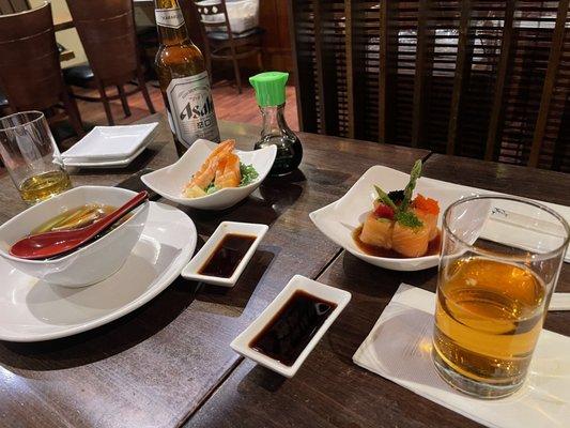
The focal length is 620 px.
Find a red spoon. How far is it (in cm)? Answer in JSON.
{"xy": [70, 237], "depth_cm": 49.7}
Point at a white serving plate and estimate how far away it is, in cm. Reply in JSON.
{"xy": [194, 163], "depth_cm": 66.2}
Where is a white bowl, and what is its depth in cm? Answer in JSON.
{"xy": [360, 205], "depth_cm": 56.5}
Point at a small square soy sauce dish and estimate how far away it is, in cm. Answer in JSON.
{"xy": [287, 312], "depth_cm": 46.0}
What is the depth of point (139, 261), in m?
0.53
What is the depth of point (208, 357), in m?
0.44
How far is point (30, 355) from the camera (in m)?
0.46
